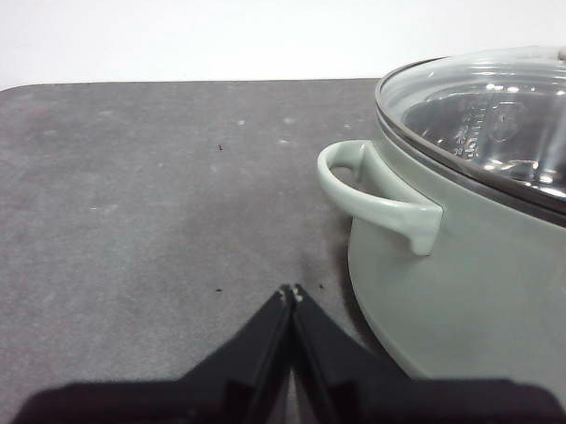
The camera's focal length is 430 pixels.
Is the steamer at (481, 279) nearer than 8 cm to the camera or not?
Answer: No
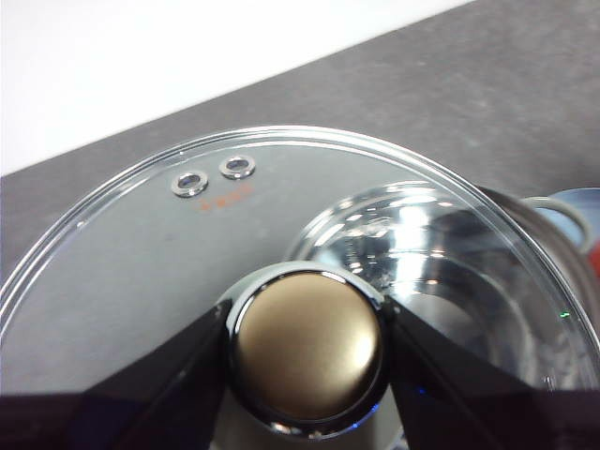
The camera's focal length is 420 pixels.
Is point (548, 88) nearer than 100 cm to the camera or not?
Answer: Yes
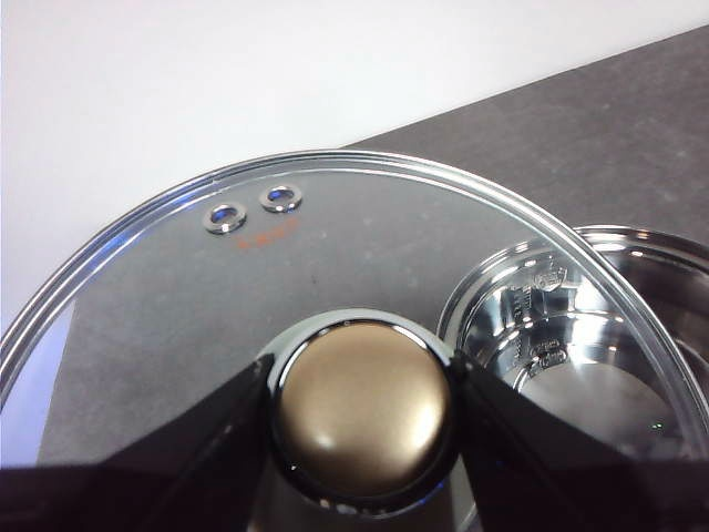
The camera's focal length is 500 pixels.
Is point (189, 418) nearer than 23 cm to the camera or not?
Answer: Yes
